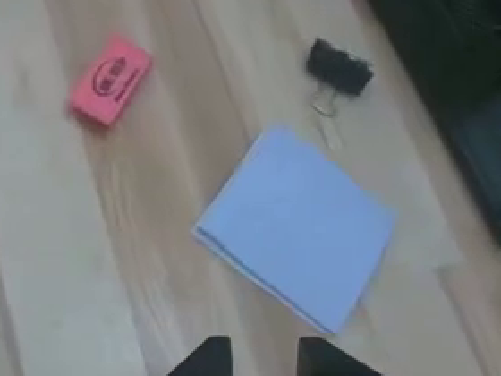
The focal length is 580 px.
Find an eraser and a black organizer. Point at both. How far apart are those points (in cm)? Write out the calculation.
Eraser: at (108, 85), depth ≈ 25.2 cm
Black organizer: at (492, 2), depth ≈ 33.4 cm
Offset across the image ≈ 22.0 cm
Depth offset = 33.4 − 25.2 = 8.2 cm
Straight-line distance = √(offset across the image² + depth offset²) = √(22.0² + 8.2²) = 23.5 cm
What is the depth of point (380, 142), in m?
0.305
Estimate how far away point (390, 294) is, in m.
0.273
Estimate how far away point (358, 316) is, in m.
0.262
